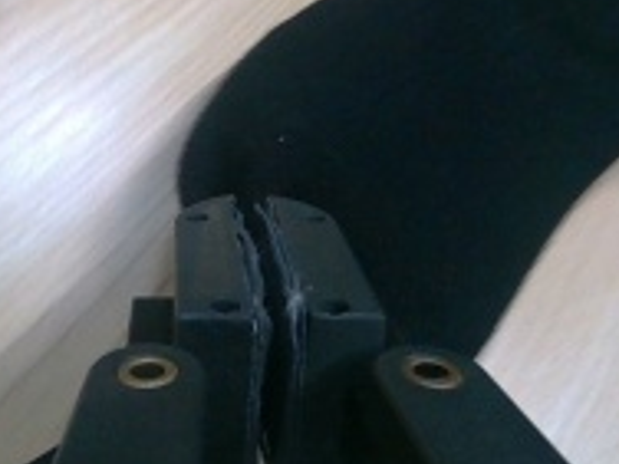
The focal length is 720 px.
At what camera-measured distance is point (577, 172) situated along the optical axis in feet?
0.660

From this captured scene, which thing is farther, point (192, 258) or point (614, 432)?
point (614, 432)

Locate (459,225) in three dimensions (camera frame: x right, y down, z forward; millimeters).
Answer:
(33, -1, 172)

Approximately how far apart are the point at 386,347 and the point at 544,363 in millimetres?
97

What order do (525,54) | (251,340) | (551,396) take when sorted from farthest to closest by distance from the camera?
(525,54) → (551,396) → (251,340)

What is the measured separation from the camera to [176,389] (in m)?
0.069

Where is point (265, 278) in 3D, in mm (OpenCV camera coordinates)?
(-6, 6, 94)

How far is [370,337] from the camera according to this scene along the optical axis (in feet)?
0.267

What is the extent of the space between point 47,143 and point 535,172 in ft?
0.394

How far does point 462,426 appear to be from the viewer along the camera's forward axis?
6.8 centimetres

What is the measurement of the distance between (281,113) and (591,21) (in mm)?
117

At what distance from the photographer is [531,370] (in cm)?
16.6

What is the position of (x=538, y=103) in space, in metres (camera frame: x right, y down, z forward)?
(0.059, -0.034, 0.203)

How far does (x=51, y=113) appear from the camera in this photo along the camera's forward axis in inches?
5.98

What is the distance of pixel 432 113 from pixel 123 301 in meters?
0.092

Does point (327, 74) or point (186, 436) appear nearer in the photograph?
point (186, 436)

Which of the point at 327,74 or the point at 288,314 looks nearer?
the point at 288,314

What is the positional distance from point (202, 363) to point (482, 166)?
4.75 inches

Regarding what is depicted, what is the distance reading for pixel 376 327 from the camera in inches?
3.21

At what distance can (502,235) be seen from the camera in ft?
0.586

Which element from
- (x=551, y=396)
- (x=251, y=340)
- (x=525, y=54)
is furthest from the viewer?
(x=525, y=54)

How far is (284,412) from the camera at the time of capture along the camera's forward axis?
0.267ft
